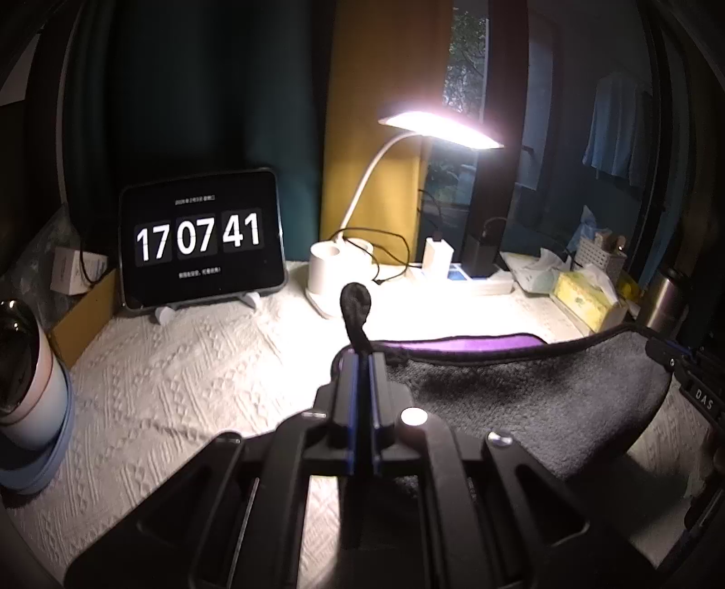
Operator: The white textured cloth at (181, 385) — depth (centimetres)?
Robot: 23.3 centimetres
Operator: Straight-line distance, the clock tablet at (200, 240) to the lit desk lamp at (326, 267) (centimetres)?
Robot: 18.4 centimetres
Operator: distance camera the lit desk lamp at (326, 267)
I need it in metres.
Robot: 0.363 metres
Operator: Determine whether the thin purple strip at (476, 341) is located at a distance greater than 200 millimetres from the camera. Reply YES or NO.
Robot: YES
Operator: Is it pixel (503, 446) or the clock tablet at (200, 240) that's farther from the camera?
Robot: the clock tablet at (200, 240)
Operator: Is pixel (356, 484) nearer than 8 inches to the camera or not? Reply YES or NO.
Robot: YES
